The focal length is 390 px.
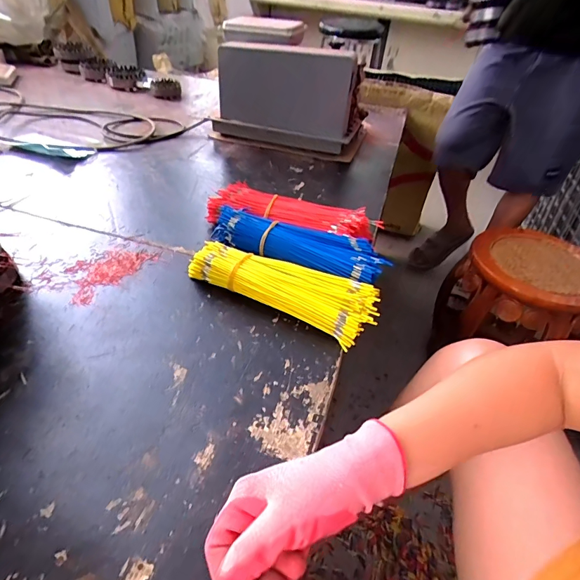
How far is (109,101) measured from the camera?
1083 mm

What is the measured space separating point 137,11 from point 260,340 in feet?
7.242

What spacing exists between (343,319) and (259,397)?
0.438 ft

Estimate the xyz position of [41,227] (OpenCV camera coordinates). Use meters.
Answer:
(-0.384, -0.097, 0.608)

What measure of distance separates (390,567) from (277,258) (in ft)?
2.241

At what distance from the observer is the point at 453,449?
0.990ft

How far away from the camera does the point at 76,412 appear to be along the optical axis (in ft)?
1.288

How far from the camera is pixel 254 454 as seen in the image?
36.3 centimetres

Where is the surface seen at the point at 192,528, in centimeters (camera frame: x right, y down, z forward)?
(-7.8, 19.2, 31.7)

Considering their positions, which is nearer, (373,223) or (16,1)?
(373,223)

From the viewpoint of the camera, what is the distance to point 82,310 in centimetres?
49.2

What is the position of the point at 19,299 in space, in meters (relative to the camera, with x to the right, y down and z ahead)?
(-0.347, 0.012, 0.504)

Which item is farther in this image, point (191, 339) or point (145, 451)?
point (191, 339)

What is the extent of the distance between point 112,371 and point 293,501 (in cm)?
27.2

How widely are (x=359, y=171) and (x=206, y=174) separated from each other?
32.8cm

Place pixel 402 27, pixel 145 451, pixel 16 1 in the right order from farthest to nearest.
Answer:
pixel 402 27 → pixel 16 1 → pixel 145 451

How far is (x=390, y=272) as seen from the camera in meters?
1.432

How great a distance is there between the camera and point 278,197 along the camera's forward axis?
2.130 feet

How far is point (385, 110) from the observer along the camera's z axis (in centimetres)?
117.9

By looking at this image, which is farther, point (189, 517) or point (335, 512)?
point (189, 517)

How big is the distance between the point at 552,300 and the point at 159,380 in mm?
823

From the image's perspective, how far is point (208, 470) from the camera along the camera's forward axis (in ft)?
1.153

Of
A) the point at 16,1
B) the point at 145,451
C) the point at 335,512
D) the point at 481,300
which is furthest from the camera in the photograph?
the point at 16,1
